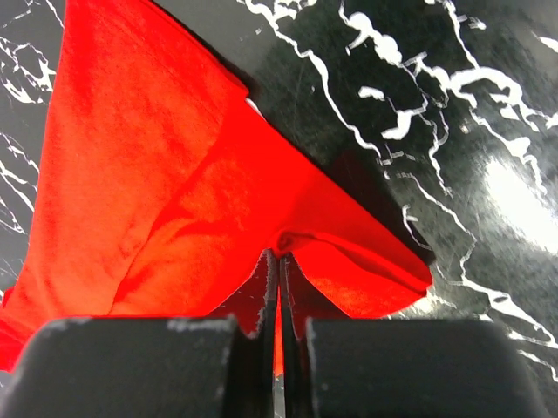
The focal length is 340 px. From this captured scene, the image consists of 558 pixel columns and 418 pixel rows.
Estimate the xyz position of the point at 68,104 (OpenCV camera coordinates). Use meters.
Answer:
(-0.144, -0.073, 0.227)

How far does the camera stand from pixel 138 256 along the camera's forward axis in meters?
0.274

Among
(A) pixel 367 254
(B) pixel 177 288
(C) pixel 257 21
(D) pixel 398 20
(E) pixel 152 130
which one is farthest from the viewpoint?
(B) pixel 177 288

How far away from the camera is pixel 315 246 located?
0.663 ft

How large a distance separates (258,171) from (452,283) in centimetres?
12.5

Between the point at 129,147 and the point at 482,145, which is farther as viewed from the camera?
the point at 129,147

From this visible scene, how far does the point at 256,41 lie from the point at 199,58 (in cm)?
3.3

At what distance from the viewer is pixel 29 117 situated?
10.21 inches

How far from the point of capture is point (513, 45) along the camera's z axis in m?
0.133

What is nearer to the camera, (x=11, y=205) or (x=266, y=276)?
(x=266, y=276)

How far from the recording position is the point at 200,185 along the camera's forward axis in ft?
0.716

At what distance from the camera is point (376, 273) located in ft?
0.640

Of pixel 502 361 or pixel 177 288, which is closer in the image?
pixel 502 361

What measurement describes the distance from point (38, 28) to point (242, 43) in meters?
0.148

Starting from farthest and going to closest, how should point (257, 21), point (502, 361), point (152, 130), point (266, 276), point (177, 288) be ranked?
point (177, 288), point (152, 130), point (257, 21), point (266, 276), point (502, 361)

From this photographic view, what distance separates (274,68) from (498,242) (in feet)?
0.464

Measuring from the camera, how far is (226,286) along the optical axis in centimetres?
25.9

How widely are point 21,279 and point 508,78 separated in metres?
0.459

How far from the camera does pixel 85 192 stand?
26.3 centimetres

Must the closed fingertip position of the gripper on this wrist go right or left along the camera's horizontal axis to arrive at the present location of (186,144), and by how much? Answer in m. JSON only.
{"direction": "left", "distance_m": 0.057}

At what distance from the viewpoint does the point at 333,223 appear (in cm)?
19.3

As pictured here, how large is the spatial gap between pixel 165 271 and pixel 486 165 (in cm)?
23.2

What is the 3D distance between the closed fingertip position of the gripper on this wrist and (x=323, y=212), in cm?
5.5

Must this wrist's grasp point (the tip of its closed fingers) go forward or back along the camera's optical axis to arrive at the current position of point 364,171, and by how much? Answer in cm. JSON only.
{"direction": "forward", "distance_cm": 2.8}

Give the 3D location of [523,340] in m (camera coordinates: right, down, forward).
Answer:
(0.131, 0.069, 0.183)

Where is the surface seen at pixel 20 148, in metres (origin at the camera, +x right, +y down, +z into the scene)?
(-0.218, -0.054, 0.280)

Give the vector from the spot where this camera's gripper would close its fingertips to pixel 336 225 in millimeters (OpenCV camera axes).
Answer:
(32, -12, 44)
